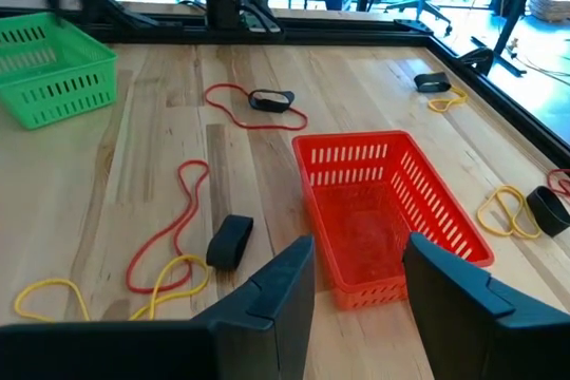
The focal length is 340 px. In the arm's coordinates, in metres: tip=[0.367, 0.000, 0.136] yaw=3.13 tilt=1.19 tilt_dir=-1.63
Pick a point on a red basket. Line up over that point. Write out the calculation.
Red basket: at (378, 195)
Where the gripper would land: below the image
Error right in the image: about 0.050 m
Error up in the image: about 0.178 m
Image right, in the arm's axes = (cos(yaw), sin(yaw)) = (cos(3.13), sin(3.13)) = (-1.000, 0.012)
Image up, in the arm's axes = (-sin(yaw), cos(yaw)) = (-0.012, -1.000)
Move = error right * image right + error up * image up = 0.050 * (-1.000, 0.012) + 0.178 * (-0.012, -1.000) = (-0.052, -0.177) m
Target = tip + move = (0.367, 0.000) + (-0.052, -0.177) = (0.315, -0.177) m
Distance to move = sqrt((-0.052)^2 + (-0.177)^2) = 0.184 m
Lined up to begin with (within 0.02 m)? 0.184 >= 0.02, so no
